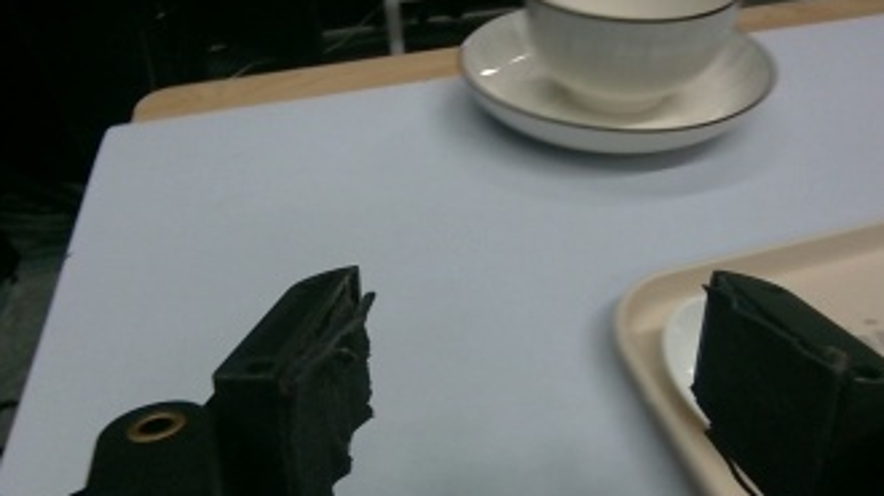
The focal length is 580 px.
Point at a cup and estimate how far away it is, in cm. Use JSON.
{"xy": [630, 30], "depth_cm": 27.4}
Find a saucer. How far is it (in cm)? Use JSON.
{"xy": [523, 84], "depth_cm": 35.6}
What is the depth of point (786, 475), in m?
0.079
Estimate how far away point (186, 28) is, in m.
1.711
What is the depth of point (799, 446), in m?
0.077
